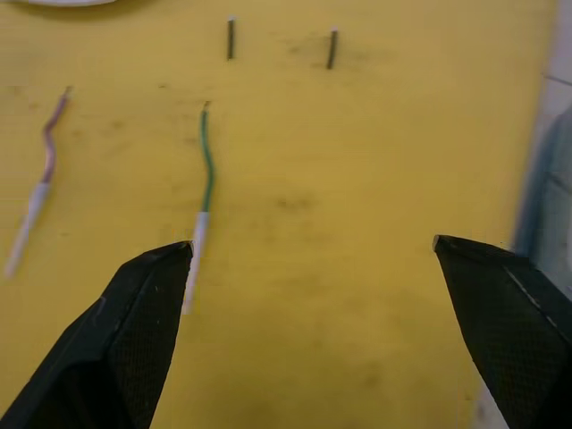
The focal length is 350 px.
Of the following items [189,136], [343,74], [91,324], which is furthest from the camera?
[343,74]

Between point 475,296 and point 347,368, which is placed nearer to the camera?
point 475,296

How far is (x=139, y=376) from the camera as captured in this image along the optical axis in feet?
0.218

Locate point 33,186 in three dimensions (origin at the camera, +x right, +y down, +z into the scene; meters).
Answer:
(-0.121, -0.013, 0.164)

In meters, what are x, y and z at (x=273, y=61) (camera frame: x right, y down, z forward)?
(-0.009, -0.107, 0.241)

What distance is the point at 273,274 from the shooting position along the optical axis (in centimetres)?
15.1

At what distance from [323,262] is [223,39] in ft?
0.608

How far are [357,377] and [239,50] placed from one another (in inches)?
8.65

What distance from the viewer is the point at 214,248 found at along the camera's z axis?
155 millimetres

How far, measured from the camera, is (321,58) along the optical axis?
248mm

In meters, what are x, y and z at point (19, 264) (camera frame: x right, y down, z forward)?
(-0.111, 0.021, 0.142)

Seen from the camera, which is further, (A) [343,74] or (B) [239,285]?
(A) [343,74]

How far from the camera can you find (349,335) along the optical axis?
5.41 inches

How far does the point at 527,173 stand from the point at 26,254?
0.268 meters

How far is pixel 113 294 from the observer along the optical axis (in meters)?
0.068

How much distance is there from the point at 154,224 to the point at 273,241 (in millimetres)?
55

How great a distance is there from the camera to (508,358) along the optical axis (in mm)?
70

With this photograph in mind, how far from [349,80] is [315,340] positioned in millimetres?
176

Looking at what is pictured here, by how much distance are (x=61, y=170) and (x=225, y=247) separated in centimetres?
9.4

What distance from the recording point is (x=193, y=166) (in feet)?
0.593

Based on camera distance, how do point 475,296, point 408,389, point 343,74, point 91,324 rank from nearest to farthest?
point 91,324, point 475,296, point 408,389, point 343,74

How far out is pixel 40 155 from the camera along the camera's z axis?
174 millimetres

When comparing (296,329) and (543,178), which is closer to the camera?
(296,329)
